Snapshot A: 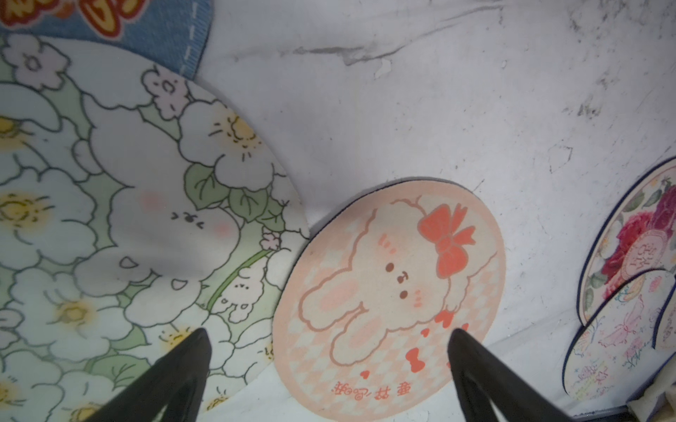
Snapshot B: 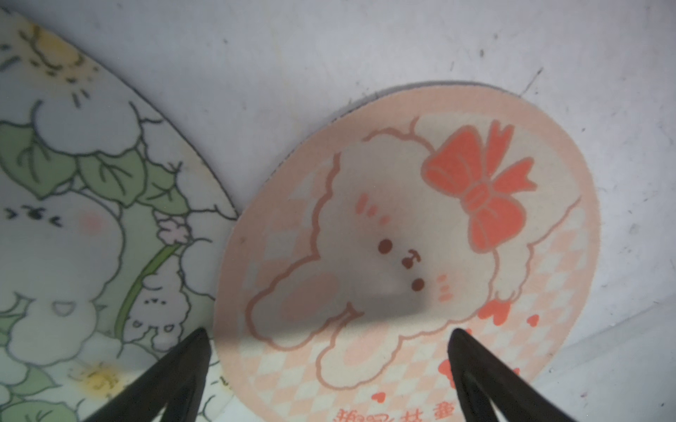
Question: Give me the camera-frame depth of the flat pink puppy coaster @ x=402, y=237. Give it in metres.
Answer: The flat pink puppy coaster @ x=402, y=237 sits about 0.094 m away.

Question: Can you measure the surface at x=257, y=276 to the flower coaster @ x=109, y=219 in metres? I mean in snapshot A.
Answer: I get 0.067 m.

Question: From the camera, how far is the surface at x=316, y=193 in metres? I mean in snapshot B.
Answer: About 0.083 m from the camera.

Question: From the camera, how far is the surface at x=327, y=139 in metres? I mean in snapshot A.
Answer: Looks like 0.118 m.

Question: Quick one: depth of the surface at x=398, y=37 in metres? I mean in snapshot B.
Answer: It's about 0.072 m away.

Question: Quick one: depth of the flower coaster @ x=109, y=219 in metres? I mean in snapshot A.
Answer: The camera is 0.099 m from the flower coaster @ x=109, y=219.

